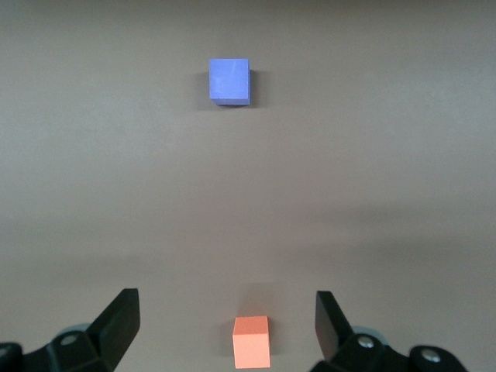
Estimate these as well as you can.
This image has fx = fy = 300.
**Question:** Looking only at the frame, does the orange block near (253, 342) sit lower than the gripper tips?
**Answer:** Yes.

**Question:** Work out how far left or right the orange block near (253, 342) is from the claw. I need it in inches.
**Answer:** Approximately 0.8 in to the right.

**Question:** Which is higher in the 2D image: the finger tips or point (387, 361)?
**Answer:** The finger tips are higher in the 2D image.

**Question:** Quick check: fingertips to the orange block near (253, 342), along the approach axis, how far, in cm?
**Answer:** About 32.0 cm, forward only.

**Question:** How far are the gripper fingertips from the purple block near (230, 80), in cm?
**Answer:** About 36.9 cm straight-line.

